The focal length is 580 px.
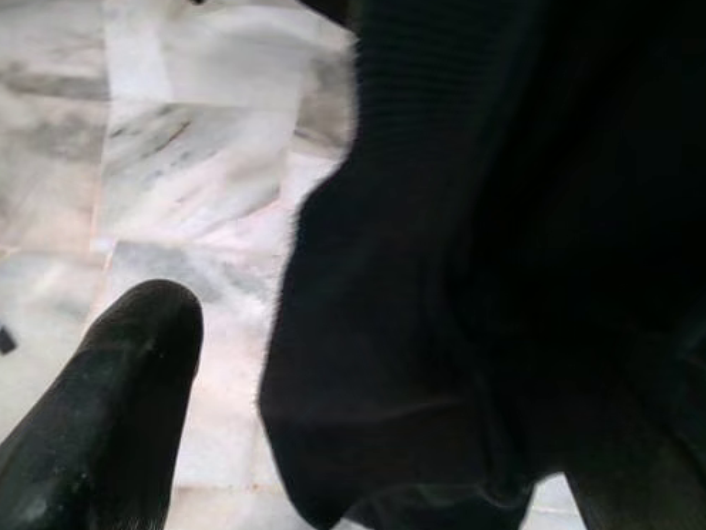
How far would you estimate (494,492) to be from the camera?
0.340ft

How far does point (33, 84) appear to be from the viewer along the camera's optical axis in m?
1.054

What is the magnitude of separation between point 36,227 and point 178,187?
23.0cm

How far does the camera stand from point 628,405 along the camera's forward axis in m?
0.075

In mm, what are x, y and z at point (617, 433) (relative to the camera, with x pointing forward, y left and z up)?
(76, -35, -22)

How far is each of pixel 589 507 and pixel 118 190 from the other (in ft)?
3.150

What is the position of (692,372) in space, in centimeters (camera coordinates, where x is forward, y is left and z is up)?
(7.5, -4.3, -1.4)

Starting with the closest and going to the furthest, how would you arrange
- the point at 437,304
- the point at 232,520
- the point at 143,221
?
the point at 437,304 < the point at 232,520 < the point at 143,221

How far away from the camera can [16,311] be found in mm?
803

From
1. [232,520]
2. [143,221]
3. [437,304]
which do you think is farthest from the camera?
[143,221]

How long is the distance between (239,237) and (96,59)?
0.518 m

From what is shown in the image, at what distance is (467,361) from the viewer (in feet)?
0.320

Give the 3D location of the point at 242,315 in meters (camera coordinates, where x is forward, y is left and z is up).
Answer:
(0.824, 0.160, -0.074)

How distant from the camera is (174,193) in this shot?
934mm

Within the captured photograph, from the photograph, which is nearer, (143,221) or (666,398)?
(666,398)

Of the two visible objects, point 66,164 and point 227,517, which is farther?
point 66,164

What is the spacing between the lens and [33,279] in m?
0.833

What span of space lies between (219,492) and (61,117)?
2.379 ft

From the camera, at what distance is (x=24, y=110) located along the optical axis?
40.03 inches

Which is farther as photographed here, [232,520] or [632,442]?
[232,520]

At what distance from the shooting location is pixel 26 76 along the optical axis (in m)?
1.065

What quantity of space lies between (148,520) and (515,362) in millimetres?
60

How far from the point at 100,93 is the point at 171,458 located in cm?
111.5
